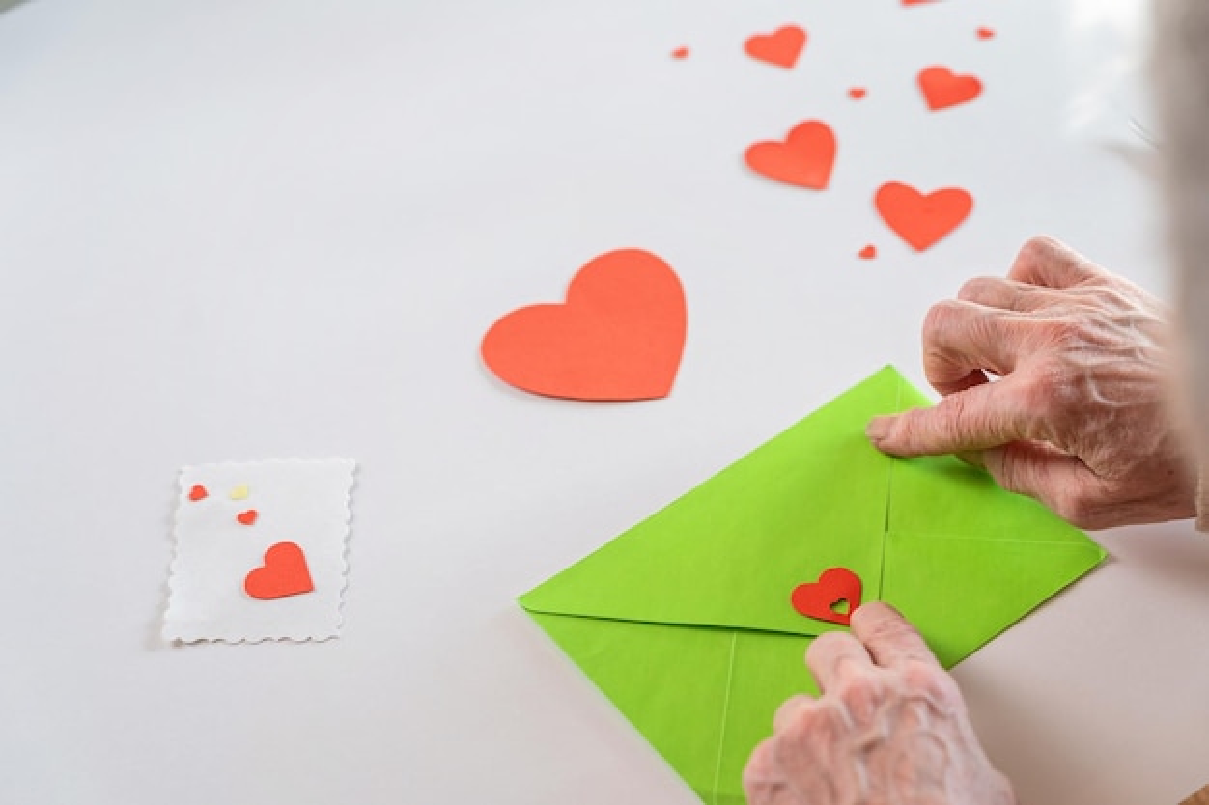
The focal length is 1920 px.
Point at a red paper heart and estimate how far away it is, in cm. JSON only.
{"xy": [597, 334], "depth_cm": 79.1}
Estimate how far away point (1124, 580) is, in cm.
70.5
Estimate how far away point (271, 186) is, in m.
0.854
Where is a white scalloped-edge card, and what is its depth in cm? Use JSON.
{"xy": [259, 551], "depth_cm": 74.1}
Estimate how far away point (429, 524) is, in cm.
74.2
